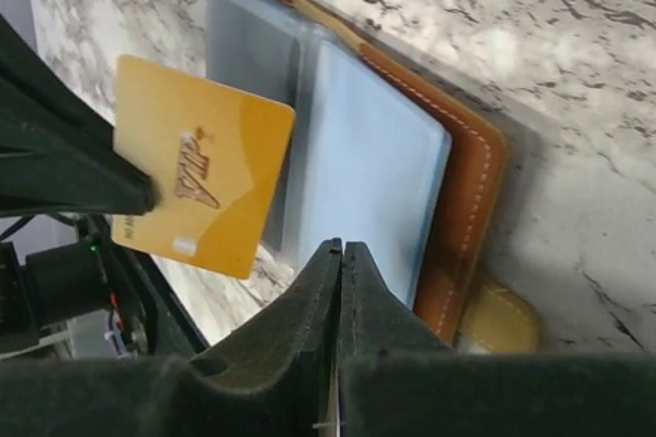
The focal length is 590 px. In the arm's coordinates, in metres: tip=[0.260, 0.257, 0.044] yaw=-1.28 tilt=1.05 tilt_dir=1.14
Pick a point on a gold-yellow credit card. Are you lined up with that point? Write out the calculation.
Gold-yellow credit card: at (202, 166)
Spot straight below the gripper: (393, 239)
Error right in the picture ≈ -0.069 m
Error up in the picture ≈ 0.012 m
Picture right, in the arm's axes = (cos(yaw), sin(yaw)) = (cos(-1.28), sin(-1.28)) = (0.287, -0.958)
Picture up, in the arm's axes = (-sin(yaw), cos(yaw)) = (0.958, 0.287)
Move = error right * picture right + error up * picture up = -0.069 * (0.287, -0.958) + 0.012 * (0.958, 0.287) = (-0.008, 0.070) m
Target = tip + move = (0.260, 0.257) + (-0.008, 0.070) = (0.252, 0.327) m
Length of the move = sqrt((-0.008)^2 + 0.070^2) = 0.070 m
Lined up (within 0.02 m)? 0.070 >= 0.02, so no
